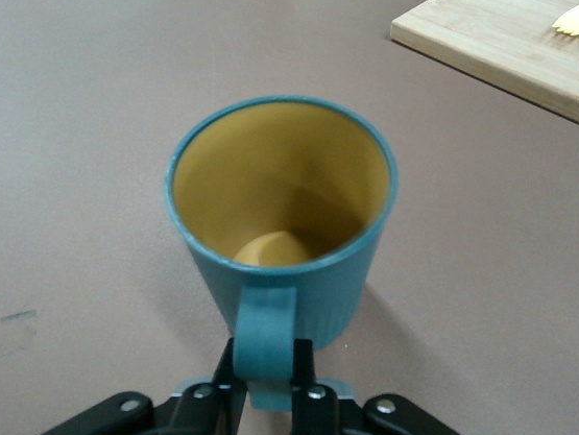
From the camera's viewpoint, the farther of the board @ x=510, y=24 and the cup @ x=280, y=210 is the board.
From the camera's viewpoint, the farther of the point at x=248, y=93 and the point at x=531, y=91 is the point at x=248, y=93.
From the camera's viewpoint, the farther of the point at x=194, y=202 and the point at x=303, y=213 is the point at x=303, y=213.
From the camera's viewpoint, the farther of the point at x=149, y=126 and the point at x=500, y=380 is the point at x=149, y=126.
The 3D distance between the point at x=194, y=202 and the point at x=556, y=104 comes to 27.2 centimeters.
